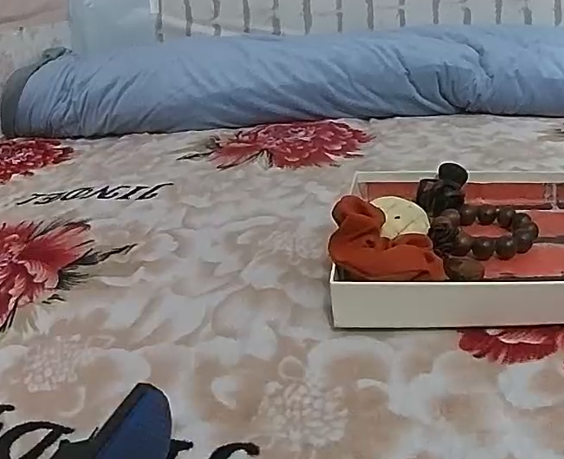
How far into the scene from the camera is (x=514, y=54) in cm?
88.1

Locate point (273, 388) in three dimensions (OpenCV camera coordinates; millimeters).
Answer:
(-7, 93, 309)

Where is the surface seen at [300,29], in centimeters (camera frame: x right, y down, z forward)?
(3.3, -51.3, 132.0)

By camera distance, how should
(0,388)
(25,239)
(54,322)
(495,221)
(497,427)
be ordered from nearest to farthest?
(497,427) → (0,388) → (54,322) → (495,221) → (25,239)

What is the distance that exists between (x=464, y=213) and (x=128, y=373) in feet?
1.07

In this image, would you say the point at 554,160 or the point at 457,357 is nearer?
the point at 457,357

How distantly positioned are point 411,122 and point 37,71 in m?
0.82

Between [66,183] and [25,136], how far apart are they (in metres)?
0.40

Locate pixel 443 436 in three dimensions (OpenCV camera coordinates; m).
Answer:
(0.081, 0.109, 0.256)

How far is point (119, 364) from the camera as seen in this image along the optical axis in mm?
344

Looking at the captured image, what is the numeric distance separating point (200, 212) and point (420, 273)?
1.012ft

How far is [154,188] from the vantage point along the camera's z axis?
69.3 cm

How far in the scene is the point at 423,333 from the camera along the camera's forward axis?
0.34 meters

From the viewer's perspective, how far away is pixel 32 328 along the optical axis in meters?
0.40

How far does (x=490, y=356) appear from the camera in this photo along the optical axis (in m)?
0.31

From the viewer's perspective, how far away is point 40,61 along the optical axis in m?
1.11

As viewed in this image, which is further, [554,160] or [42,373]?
[554,160]

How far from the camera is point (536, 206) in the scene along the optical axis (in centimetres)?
50.6

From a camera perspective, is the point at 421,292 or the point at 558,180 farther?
the point at 558,180

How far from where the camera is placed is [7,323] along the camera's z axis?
1.333ft

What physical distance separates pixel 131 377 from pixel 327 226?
0.26m

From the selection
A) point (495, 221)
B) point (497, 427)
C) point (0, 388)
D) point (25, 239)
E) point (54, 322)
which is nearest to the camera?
point (497, 427)

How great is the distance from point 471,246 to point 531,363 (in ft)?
0.46
